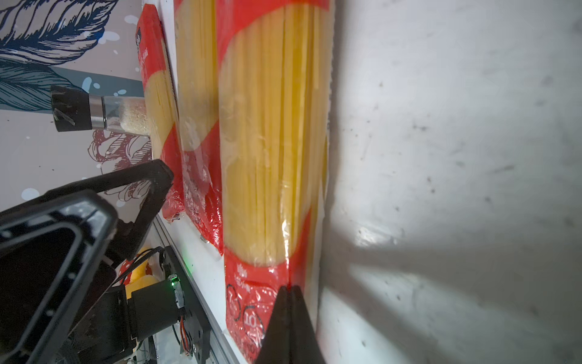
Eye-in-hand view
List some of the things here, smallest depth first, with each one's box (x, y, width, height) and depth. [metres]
1. red yellow spaghetti package: [216, 0, 118, 362], 0.084 m
2. red yellow spaghetti package: [174, 0, 49, 255], 0.162 m
3. red yellow spaghetti package: [135, 4, 49, 217], 0.280 m

